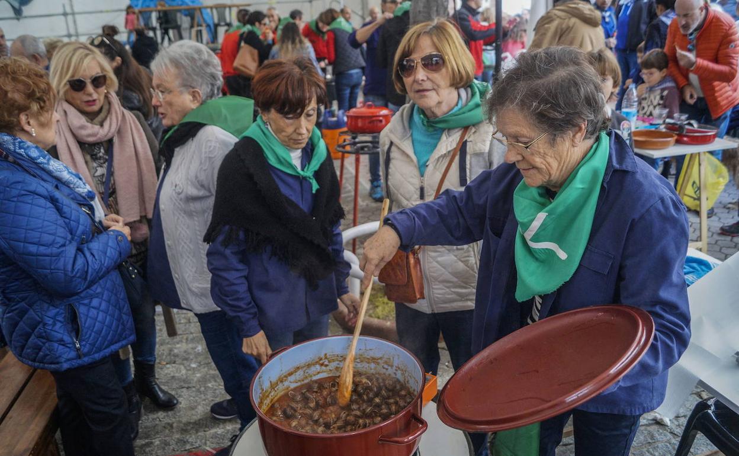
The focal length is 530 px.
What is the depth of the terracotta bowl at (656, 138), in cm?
470.7
